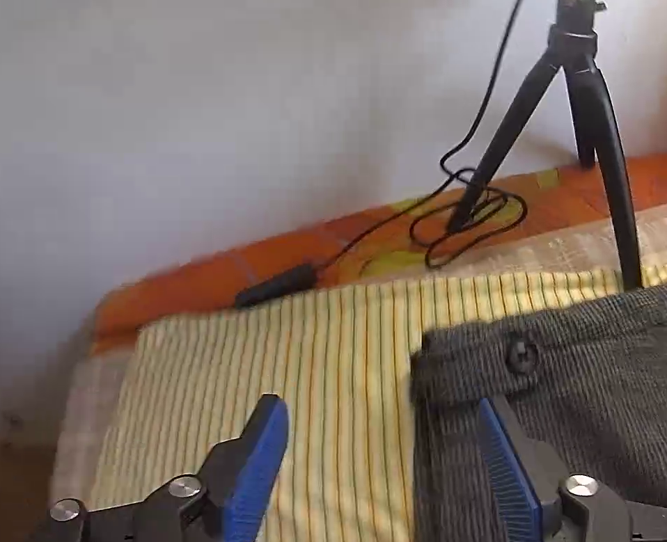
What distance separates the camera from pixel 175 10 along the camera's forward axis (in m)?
0.24

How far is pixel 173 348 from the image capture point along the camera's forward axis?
32.0 centimetres

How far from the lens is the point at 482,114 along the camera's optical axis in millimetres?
312

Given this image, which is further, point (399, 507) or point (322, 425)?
point (322, 425)

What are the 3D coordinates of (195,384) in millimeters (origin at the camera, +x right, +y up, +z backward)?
(-100, -79, -288)

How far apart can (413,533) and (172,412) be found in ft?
0.60

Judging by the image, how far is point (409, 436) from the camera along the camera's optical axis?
0.22 m

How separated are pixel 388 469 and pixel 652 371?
15.4 cm

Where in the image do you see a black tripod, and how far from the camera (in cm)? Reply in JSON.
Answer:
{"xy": [587, 109], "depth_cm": 21.2}

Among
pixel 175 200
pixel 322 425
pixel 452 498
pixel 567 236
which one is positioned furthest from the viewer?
pixel 175 200

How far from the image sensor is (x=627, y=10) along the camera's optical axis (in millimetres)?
235

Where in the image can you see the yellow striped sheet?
(287, 387)

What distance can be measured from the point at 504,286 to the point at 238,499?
9.18 inches

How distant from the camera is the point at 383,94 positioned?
0.987ft

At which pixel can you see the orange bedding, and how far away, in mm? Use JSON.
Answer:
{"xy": [531, 200], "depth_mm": 329}

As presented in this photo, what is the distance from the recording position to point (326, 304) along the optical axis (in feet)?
0.99

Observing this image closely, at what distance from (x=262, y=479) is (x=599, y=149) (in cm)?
25.0

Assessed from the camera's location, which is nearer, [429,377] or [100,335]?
[429,377]

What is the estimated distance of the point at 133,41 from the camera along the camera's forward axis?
0.25 meters

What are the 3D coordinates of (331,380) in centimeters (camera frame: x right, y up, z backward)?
(-0.2, -6.8, -26.0)
